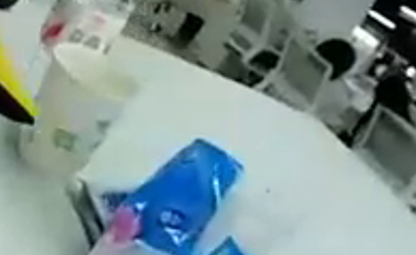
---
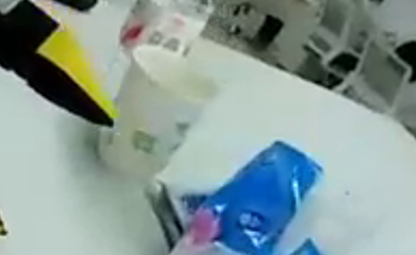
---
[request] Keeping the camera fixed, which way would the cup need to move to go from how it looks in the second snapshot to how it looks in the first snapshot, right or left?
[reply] Left.
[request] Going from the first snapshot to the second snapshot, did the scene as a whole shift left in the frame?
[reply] No.
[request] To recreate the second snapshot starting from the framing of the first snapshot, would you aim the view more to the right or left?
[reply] Left.
